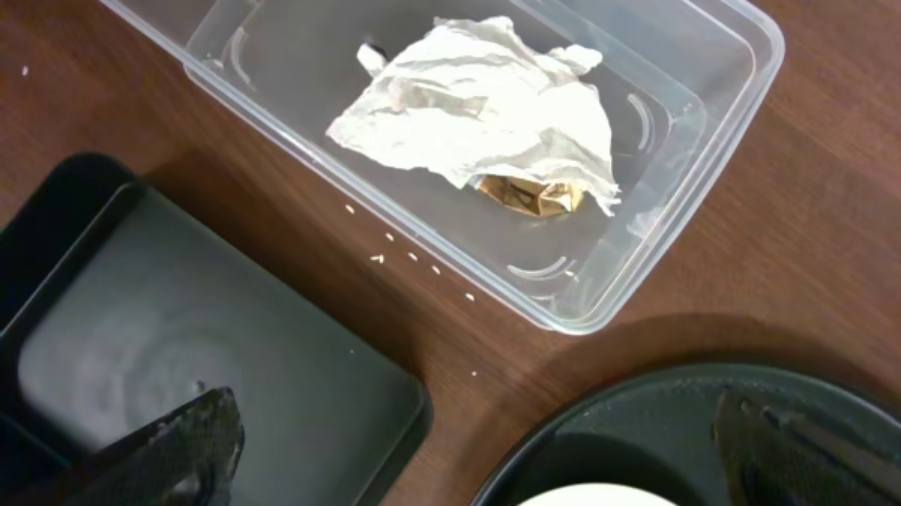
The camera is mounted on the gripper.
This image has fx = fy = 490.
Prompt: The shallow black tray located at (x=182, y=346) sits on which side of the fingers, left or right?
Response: left

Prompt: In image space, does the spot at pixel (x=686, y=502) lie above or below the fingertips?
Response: below

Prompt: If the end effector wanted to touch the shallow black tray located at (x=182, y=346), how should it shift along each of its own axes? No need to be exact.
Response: left 20 cm, then down 13 cm, then forward 18 cm

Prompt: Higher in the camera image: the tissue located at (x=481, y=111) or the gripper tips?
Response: the tissue located at (x=481, y=111)

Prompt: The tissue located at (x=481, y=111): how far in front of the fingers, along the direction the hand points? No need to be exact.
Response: 22 cm

